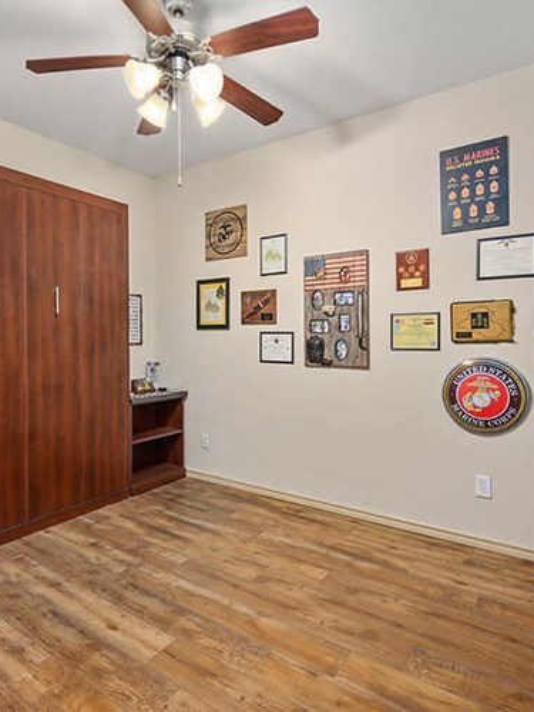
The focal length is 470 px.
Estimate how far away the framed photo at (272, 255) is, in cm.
356.6
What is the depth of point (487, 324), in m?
2.678
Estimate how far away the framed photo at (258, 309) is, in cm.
366.2
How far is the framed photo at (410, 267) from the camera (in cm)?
292.4
